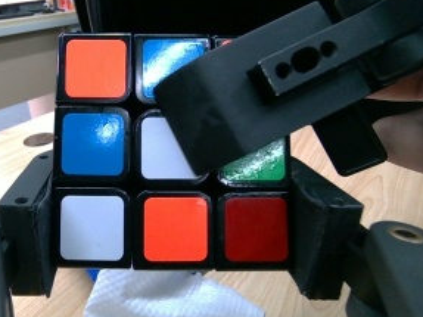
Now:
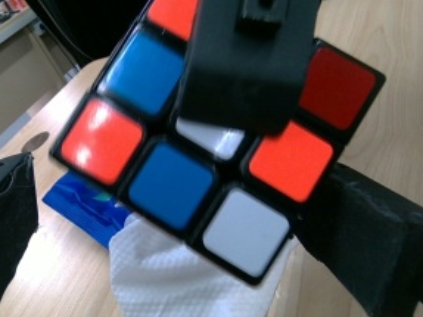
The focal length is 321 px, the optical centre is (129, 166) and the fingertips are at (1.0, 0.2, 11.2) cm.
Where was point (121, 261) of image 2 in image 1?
[106, 293]
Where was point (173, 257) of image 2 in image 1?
[153, 307]
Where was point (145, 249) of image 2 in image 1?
[131, 290]
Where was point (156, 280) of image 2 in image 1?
out of view
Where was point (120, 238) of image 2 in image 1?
[114, 271]
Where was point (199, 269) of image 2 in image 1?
out of view
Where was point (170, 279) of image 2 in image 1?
out of view
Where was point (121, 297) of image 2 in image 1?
out of view
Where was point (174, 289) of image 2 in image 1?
out of view
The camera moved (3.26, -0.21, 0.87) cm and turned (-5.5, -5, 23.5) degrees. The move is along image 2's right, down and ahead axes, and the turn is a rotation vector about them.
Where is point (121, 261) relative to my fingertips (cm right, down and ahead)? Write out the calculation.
Same point in image 1: (106, 293)
Lens distortion: small
With the camera's turn undone = (106, 293) rotated by (5.5, 5, -23.5) degrees = (179, 253)
Shift in x = 179 - 121 = 58 px
Pixels from centre = 179 - 129 = 50 px
Depth = (focal length * move right - pixels from centre * move ahead) / shift = (321 * 3.26 - 50 * 0.87) / 58 = (1046.46 - 43.5) / 58 = 1002.96 / 58 = 17.3 cm
Right of the camera = (x - centre x) * depth / focal length = (121 - 129) * 17.3 / 321 = -0.4 cm
Down from the camera = (y - centre y) * depth / focal length = (261 - 166) * 17.3 / 321 = 5.1 cm
From the fingertips = (right, down, depth) - fingertips = (-0.4, 5.1, 17.3) - (1.0, 0.2, 11.2) = (-1.4, 4.9, 6.1) cm
Between the fingers? no
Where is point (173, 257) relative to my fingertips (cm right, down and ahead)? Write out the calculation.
Same point in image 1: (153, 307)
Lens distortion: small
With the camera's turn undone = (153, 307) rotated by (5.5, 5, -23.5) degrees = (227, 248)
Shift in x = 227 - 173 = 54 px
Pixels from centre = 227 - 129 = 98 px
Depth = (focal length * move right - pixels from centre * move ahead) / shift = (321 * 3.26 - 98 * 0.87) / 54 = (1046.46 - 85.26) / 54 = 961.2 / 54 = 17.8 cm
Right of the camera = (x - centre x) * depth / focal length = (173 - 129) * 17.8 / 321 = 2.4 cm
Down from the camera = (y - centre y) * depth / focal length = (257 - 166) * 17.8 / 321 = 5.0 cm
From the fingertips = (right, down, depth) - fingertips = (2.4, 5.0, 17.8) - (1.0, 0.2, 11.2) = (1.4, 4.8, 6.6) cm
Between the fingers? no
